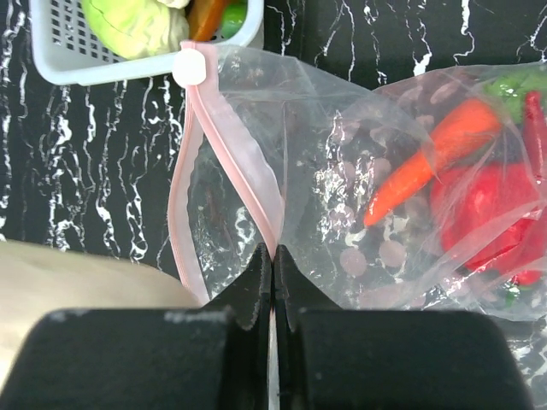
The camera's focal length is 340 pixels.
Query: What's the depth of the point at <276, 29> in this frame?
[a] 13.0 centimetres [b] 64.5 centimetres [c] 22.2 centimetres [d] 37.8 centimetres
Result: d
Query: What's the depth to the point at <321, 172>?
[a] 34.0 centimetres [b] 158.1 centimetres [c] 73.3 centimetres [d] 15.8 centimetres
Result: a
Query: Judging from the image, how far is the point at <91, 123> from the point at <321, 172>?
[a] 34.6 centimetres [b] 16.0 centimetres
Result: a
